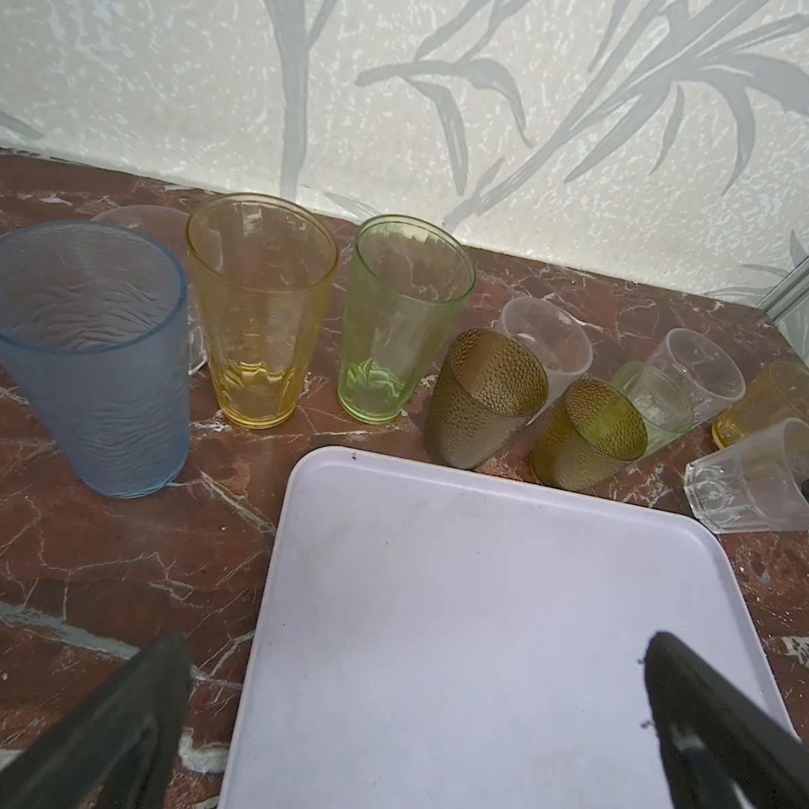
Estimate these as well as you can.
> Find the distance between the tall grey-blue tumbler and the camera. Measure in inches.
~9.5 in
> The tall grey-blue tumbler sits on which side of the fingers, left or right?
left
> In the eye-in-hand camera, how far vertically is the tall grey-blue tumbler from the gripper's approach line? Measure in inches.
1.1 in up
